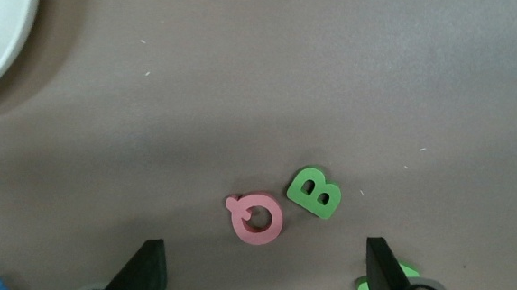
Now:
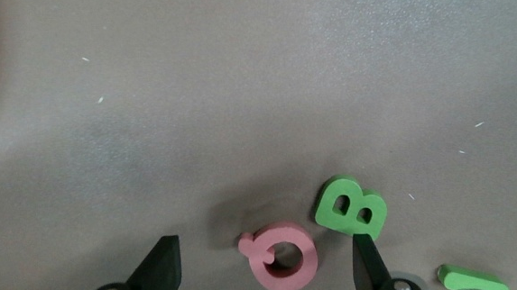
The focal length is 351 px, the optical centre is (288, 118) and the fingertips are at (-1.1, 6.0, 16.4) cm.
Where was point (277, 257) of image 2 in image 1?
[253, 216]
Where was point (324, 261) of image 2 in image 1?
[287, 226]
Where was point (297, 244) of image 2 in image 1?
[269, 209]
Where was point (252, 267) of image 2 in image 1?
[232, 220]
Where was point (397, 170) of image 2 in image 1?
[355, 171]
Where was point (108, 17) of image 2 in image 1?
[167, 14]
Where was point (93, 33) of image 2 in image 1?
[153, 24]
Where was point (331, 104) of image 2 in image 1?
[316, 112]
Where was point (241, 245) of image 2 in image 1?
[228, 202]
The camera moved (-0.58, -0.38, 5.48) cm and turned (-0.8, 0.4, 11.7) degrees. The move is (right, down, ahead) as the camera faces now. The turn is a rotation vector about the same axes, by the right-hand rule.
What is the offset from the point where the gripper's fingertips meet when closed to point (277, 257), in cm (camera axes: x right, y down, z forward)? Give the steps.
Same point in image 1: (253, 216)
Lens distortion: small
With the camera's turn undone = (253, 216) rotated by (0.8, -0.4, -11.7) degrees = (271, 216)
Disparity in y = 216 - 257 = -41 px
Pixels from centre = 216 - 118 = 98 px
Depth = (focal length * move down - pixels from centre * move ahead) / disparity = (351 * (-0.38) - 98 * 5.48) / (-41) = (-133.38 - 537.04) / (-41) = -670.42 / (-41) = 16.4 cm
Right of the camera = (x - centre x) * depth / focal length = (277 - 288) * 16.4 / 351 = -0.5 cm
Down from the camera = (y - centre y) * depth / focal length = (257 - 118) * 16.4 / 351 = 6.5 cm
Offset = (right, down, depth) - fingertips = (-0.5, 6.5, 16.4) - (-1.1, 6.0, 16.4) = (0.6, 0.5, 0.0) cm
Between the fingers? yes
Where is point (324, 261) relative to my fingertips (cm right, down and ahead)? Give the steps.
Same point in image 1: (287, 226)
Lens distortion: small
With the camera's turn undone = (287, 226) rotated by (0.8, -0.4, -11.7) degrees = (306, 219)
Disparity in y = 219 - 261 = -42 px
Pixels from centre = 219 - 118 = 101 px
Depth = (focal length * move down - pixels from centre * move ahead) / disparity = (351 * (-0.38) - 101 * 5.48) / (-42) = (-133.38 - 553.48) / (-42) = -686.86 / (-42) = 16.4 cm
Right of the camera = (x - centre x) * depth / focal length = (324 - 288) * 16.4 / 351 = 1.7 cm
Down from the camera = (y - centre y) * depth / focal length = (261 - 118) * 16.4 / 351 = 6.7 cm
Offset = (right, down, depth) - fingertips = (1.7, 6.7, 16.4) - (-1.1, 6.0, 16.4) = (2.8, 0.7, 0.0) cm
Between the fingers? maybe
